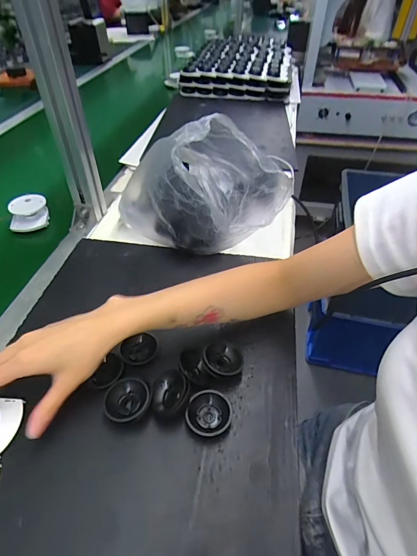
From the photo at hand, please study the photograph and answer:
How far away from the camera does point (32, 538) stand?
29.2cm

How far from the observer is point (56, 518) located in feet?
0.990

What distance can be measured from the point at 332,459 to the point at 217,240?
33.3cm

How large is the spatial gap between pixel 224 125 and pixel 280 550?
512 mm

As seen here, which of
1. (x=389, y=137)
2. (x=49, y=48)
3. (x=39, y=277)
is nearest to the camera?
(x=49, y=48)

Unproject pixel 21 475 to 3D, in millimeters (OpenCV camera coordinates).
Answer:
(-178, 188, 326)

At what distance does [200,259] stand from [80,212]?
23.5 centimetres

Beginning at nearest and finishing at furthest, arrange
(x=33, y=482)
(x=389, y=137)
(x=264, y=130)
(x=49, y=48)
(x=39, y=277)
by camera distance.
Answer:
(x=33, y=482), (x=49, y=48), (x=39, y=277), (x=264, y=130), (x=389, y=137)

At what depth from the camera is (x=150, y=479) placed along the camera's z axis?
33.0cm

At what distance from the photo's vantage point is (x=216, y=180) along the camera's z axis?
603 mm

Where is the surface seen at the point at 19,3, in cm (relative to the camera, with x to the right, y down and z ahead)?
(-23.3, -33.8, 42.0)

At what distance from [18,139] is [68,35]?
27.23 inches

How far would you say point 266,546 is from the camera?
288 millimetres

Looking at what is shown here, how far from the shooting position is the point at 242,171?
0.552 m

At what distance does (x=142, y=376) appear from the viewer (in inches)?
16.47

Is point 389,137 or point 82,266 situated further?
point 389,137

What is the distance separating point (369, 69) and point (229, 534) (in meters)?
1.586

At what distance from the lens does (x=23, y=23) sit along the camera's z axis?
440mm

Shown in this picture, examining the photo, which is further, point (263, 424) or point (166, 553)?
point (263, 424)

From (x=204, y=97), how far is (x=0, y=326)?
93.6 cm

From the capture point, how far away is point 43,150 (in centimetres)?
110.5

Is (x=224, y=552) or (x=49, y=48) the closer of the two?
(x=224, y=552)

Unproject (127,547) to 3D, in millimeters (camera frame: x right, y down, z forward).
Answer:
(-70, 231, 293)
